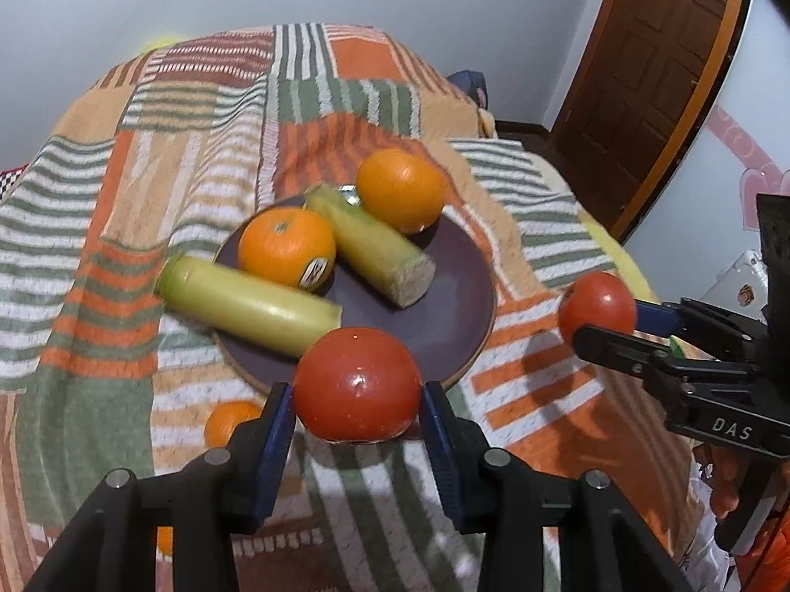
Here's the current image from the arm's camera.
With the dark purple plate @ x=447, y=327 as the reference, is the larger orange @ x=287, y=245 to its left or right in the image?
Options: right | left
left
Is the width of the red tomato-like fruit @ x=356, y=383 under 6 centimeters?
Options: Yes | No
Yes
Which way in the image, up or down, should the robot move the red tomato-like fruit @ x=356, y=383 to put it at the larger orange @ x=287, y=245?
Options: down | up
up
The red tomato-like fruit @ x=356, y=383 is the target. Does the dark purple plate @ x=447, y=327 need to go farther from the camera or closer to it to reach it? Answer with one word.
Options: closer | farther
closer
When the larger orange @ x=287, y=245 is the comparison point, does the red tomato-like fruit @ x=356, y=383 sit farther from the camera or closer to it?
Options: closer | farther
closer
